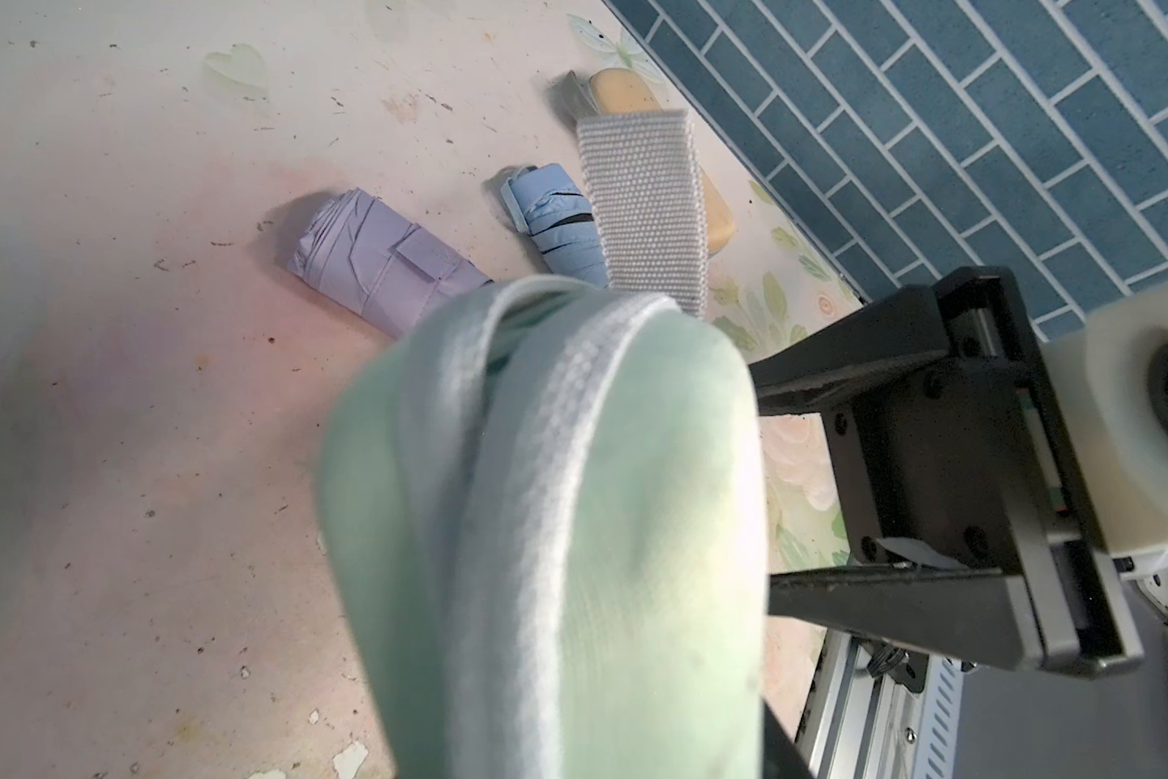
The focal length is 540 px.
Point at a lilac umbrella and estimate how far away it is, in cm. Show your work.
Position in the image: (378, 265)
Edges: (357, 315), (416, 224)
Size in pixels = √((416 - 357)² + (315 - 224)²) = 108 px
Physical size ≈ 6.2 cm
Depth = focal length · physical size / size in pixels = 540 · 6.2 / 108 = 31.0 cm
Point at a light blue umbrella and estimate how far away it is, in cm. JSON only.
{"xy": [556, 233], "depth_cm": 38.3}
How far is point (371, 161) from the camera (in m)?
0.37
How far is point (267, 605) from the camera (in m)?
0.25
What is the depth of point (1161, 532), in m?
0.11
